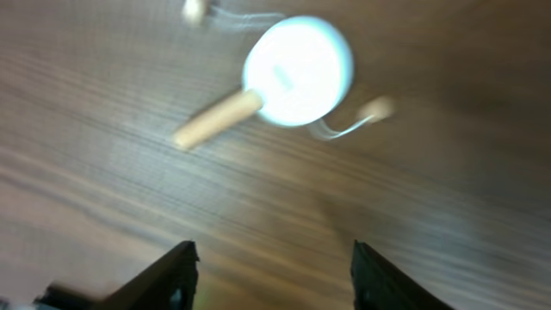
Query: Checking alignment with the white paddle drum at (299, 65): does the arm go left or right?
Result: For the white paddle drum at (299, 65), it's right.
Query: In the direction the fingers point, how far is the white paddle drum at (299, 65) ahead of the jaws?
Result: About 0.076 meters along the axis.
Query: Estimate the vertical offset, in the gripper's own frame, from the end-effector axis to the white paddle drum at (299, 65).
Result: Move the gripper 0.051 meters up.
